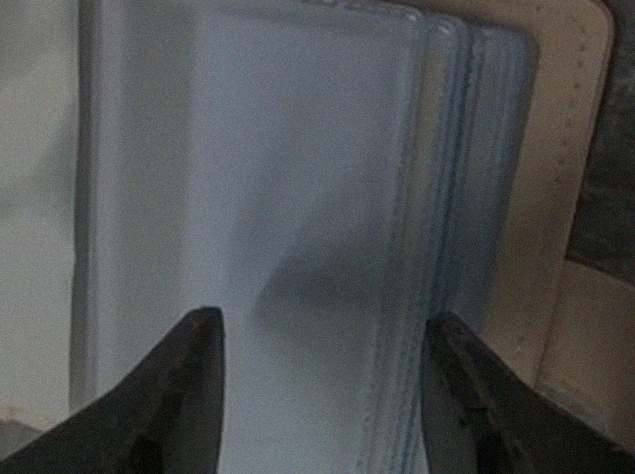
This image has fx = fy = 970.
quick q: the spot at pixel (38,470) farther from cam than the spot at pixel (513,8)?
nope

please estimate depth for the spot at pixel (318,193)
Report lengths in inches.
6.1

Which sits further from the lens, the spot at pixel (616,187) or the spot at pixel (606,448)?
spot at pixel (616,187)

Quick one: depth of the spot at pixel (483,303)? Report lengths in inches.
6.2

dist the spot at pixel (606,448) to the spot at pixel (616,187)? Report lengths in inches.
2.5

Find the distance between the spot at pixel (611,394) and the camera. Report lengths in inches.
5.9

